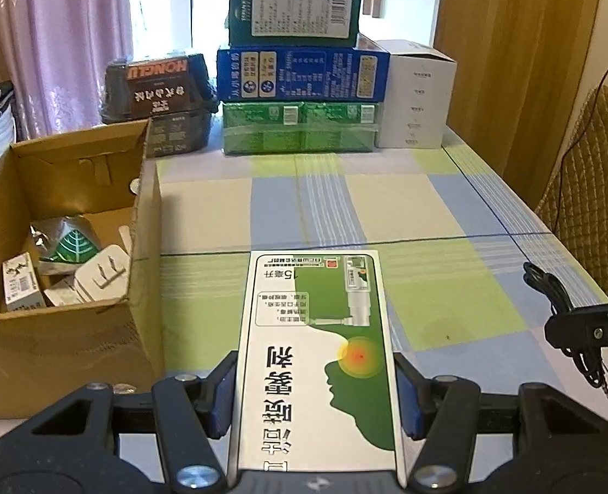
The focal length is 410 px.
Which is further into the scene, the surface at <176, 264> or the surface at <603, 319>?
The surface at <176, 264>
Let me know the depth of the surface at <461, 351>. Measure in cm. Roughly is fine.
About 37cm
How far from the camera would you say the surface at <294, 275> is? Measure in cm. Roughly is fine.
About 16cm
Does the surface at <221, 404> sit beyond the 30cm mark from the camera?
No
